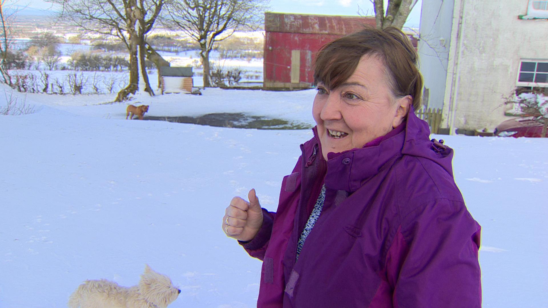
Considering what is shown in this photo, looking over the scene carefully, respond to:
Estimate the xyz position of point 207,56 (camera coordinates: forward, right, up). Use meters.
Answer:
(26.56, -4.86, 7.19)

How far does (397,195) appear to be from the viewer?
39.6 inches

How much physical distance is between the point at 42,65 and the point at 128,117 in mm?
25351

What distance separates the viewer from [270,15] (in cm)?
2573

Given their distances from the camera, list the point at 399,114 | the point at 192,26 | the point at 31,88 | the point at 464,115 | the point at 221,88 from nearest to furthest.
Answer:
the point at 399,114
the point at 464,115
the point at 31,88
the point at 221,88
the point at 192,26

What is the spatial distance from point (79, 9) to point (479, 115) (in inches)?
778

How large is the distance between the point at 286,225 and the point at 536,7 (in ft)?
43.9

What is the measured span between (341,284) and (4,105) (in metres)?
11.4

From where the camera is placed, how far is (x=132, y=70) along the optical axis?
19.0 meters

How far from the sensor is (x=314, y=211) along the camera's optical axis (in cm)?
131

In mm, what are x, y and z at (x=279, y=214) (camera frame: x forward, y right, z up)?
(1494, 22, -250)

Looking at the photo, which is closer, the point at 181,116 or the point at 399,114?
the point at 399,114

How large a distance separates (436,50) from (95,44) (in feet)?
65.7

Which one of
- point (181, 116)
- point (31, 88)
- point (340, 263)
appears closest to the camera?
point (340, 263)

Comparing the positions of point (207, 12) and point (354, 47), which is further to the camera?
point (207, 12)

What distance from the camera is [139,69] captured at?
19.2 meters

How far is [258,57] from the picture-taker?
194ft

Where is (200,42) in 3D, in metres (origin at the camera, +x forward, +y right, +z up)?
(27.08, -5.54, 8.41)

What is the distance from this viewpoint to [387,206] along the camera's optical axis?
3.32 ft

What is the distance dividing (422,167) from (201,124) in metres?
12.8

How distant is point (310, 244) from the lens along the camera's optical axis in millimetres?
1148

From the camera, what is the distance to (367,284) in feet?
3.26
